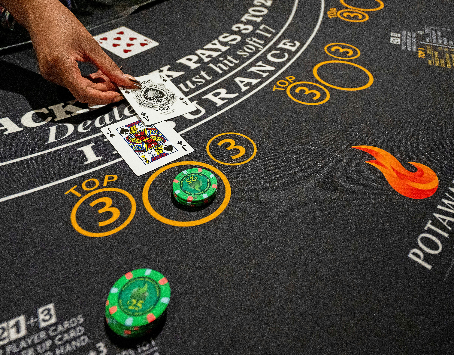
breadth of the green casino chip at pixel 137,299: 1.3 inches.
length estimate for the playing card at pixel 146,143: 3.2 inches.
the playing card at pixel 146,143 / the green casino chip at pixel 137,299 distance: 5.6 inches.
